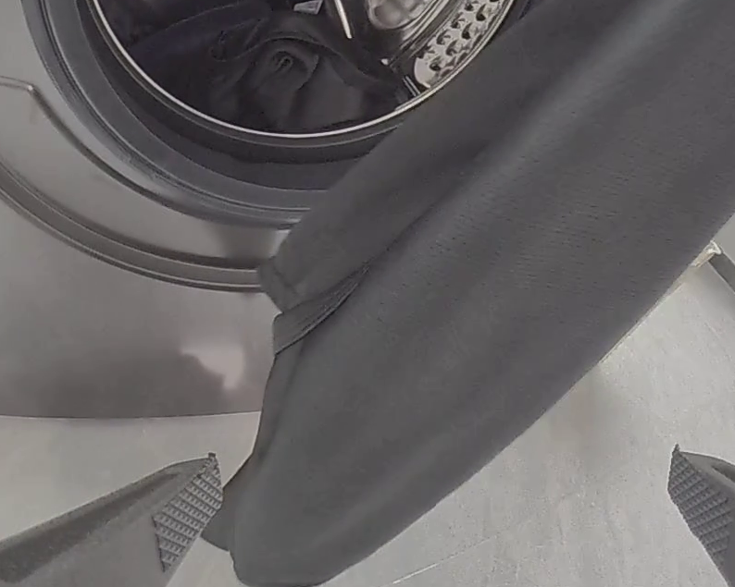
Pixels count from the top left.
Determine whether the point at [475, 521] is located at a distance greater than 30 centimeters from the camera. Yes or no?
yes
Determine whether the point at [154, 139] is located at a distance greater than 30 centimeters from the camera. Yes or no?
no
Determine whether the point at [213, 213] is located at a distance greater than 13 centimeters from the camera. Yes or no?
yes
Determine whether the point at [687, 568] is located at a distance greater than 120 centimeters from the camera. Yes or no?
no
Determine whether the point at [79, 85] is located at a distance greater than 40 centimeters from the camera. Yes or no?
no
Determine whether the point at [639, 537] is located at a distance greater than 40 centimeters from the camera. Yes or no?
yes
